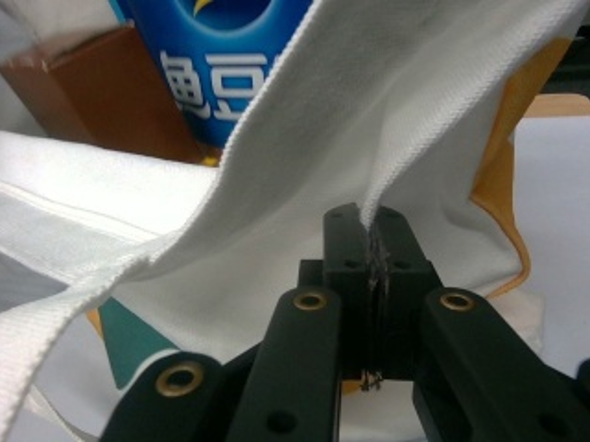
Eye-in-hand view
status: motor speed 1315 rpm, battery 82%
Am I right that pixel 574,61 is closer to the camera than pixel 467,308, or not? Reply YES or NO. NO
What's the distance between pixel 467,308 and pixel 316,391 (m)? 0.032m
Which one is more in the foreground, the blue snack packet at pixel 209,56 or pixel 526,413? Pixel 526,413
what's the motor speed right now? 1315 rpm
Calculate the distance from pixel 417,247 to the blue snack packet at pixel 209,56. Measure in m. 0.184m
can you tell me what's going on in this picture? a black gripper is pinching the edge of a white cloth or fabric bag, with a blue package and a brown box behind it.
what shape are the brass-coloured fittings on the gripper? round, like little rings
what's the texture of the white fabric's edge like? ribbed, with a fine woven look
